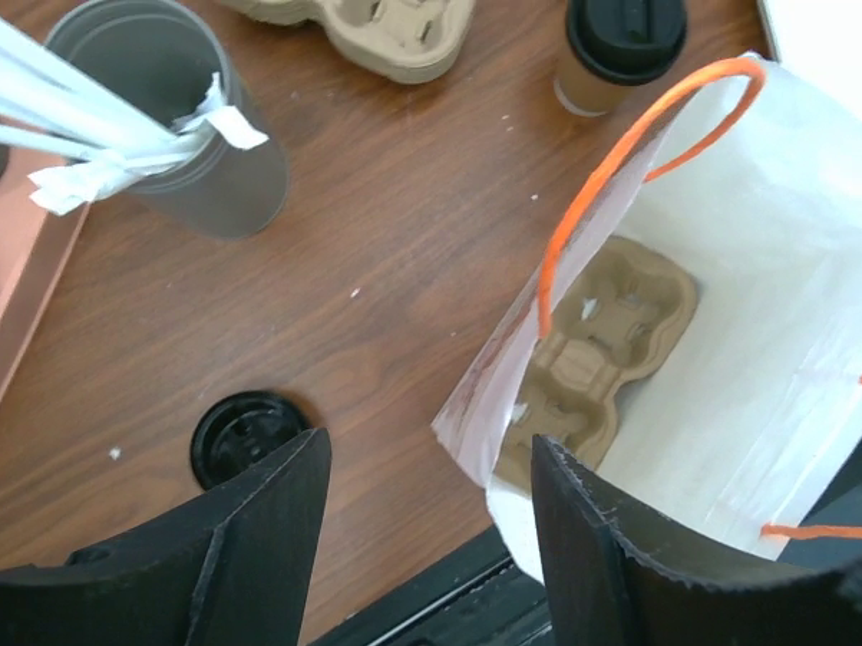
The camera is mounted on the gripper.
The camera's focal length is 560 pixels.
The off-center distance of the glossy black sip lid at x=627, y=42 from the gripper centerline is 0.13 m right.
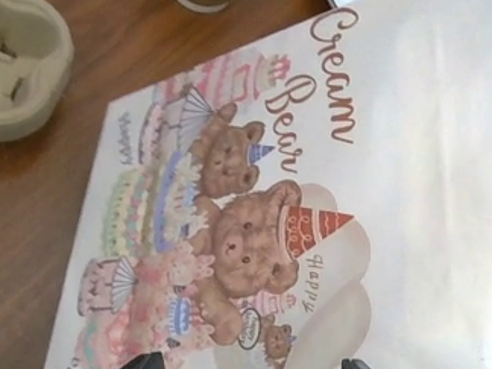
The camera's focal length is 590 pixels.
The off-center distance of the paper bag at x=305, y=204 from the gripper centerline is 0.02 m right.
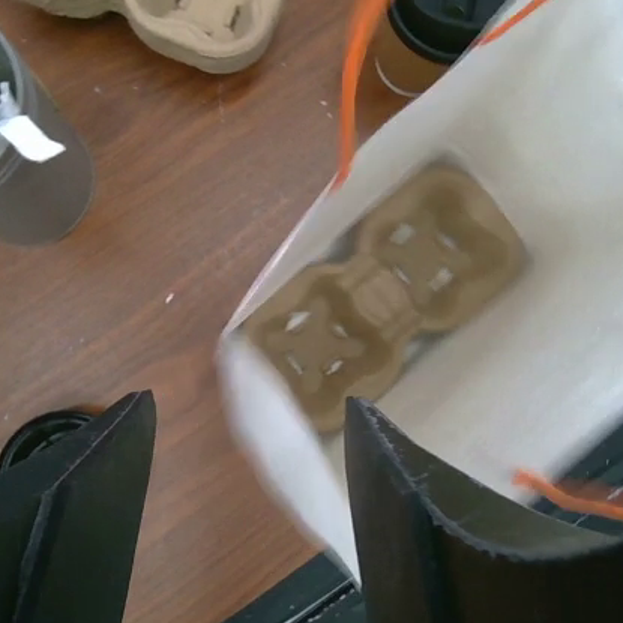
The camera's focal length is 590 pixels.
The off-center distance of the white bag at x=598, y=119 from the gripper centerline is 0.16 m right.
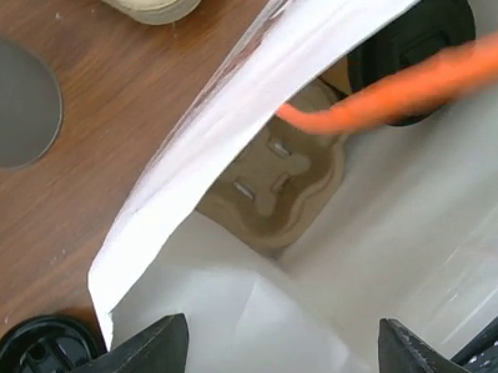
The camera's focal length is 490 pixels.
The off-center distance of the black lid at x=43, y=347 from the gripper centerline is 0.21 m left.
